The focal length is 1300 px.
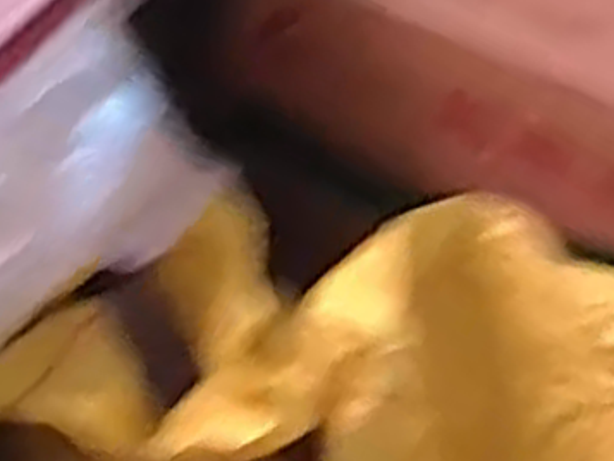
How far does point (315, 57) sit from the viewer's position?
810 mm

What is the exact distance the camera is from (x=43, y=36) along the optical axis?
1.990 ft

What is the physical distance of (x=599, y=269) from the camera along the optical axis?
76.1 centimetres

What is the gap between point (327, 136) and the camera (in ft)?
2.676

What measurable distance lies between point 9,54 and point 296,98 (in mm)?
256

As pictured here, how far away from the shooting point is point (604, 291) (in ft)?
2.490

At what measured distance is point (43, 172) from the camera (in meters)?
0.621

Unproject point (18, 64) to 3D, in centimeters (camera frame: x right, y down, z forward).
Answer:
(-13.4, -7.8, 60.0)

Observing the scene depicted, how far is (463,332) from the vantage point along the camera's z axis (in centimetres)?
79.3

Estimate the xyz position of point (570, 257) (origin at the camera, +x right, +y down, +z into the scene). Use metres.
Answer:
(0.145, 0.016, 0.768)

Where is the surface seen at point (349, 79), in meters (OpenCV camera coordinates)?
(0.024, -0.090, 0.811)

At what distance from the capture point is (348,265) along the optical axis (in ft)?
2.316

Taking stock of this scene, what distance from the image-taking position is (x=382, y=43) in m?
0.806
